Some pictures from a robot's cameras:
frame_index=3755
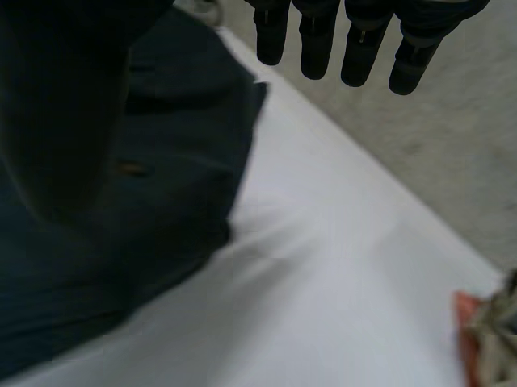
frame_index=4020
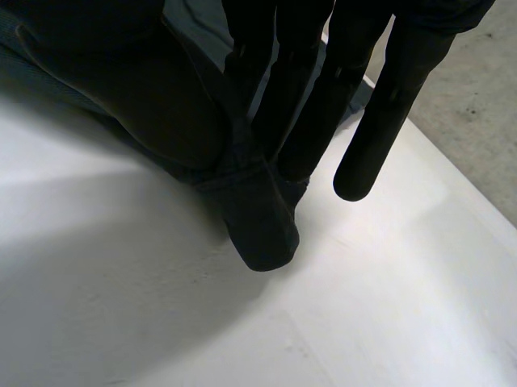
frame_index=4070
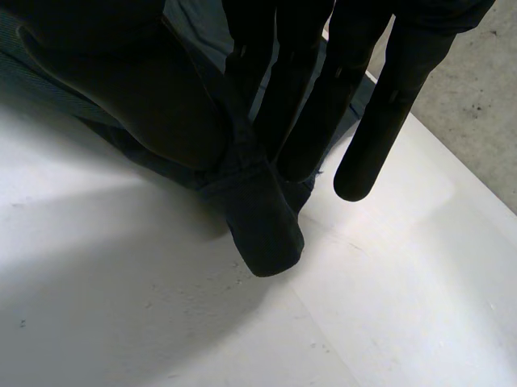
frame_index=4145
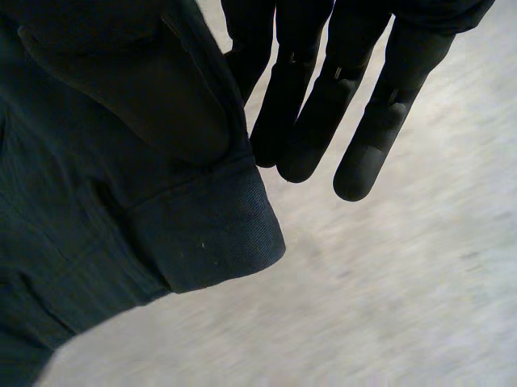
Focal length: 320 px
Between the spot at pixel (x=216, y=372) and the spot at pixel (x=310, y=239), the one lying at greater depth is the spot at pixel (x=310, y=239).
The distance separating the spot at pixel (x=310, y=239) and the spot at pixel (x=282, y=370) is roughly 8.3 in.
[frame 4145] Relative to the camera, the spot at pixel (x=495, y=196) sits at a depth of 26.0 in.
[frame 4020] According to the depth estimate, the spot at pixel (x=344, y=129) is 12.4 in from the camera.
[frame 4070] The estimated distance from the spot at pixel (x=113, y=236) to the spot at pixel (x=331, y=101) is 3.9 in.
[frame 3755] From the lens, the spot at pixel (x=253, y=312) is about 9.1 in away.
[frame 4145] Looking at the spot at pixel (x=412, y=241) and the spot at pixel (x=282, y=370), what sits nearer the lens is the spot at pixel (x=282, y=370).
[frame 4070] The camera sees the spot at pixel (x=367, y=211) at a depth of 9.6 in.
